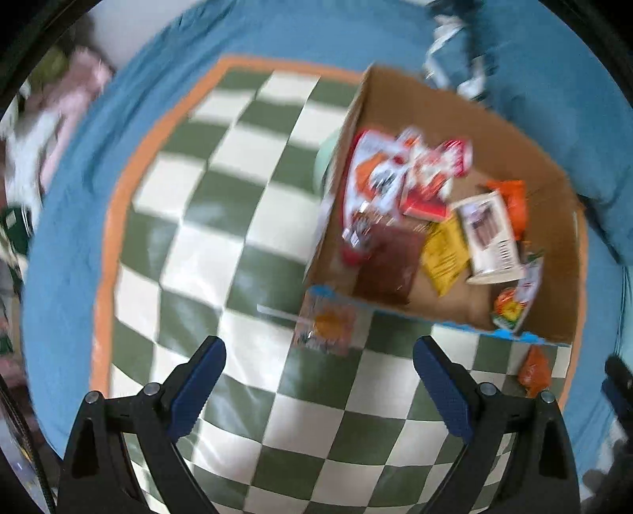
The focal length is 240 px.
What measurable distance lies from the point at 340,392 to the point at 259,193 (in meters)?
0.246

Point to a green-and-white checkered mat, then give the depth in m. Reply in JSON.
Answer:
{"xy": [222, 222], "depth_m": 0.252}

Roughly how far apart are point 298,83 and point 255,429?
1.626 ft

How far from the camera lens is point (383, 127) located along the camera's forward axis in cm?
28.5

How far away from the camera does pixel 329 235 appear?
271 mm

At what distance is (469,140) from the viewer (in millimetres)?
245

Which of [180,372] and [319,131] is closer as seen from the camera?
[180,372]

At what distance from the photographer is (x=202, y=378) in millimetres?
79

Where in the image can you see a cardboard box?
(550, 186)

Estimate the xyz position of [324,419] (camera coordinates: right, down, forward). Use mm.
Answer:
(7, 174, 242)

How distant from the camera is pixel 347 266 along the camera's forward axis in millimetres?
267

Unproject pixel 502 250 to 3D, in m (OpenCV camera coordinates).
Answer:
(0.232, -0.023, 0.241)

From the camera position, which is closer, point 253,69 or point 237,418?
point 237,418

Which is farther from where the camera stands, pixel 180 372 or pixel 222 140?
pixel 222 140

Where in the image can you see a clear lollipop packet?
(326, 326)

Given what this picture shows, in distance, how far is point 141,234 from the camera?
0.767ft

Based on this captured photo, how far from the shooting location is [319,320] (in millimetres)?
258

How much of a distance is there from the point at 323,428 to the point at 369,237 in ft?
0.740

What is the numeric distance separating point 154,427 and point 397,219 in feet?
0.886

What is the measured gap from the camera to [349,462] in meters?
0.230
